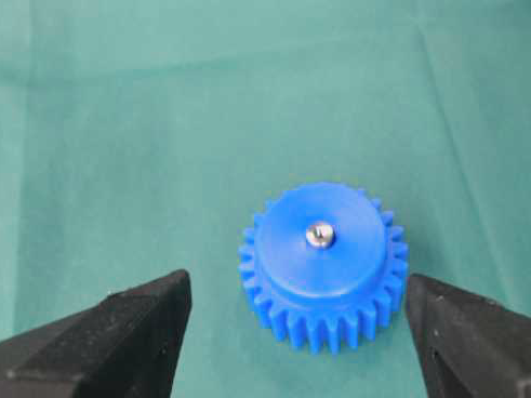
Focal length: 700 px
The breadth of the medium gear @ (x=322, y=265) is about 7.8 centimetres.
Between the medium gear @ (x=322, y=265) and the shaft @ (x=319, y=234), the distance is 1.5 centimetres.
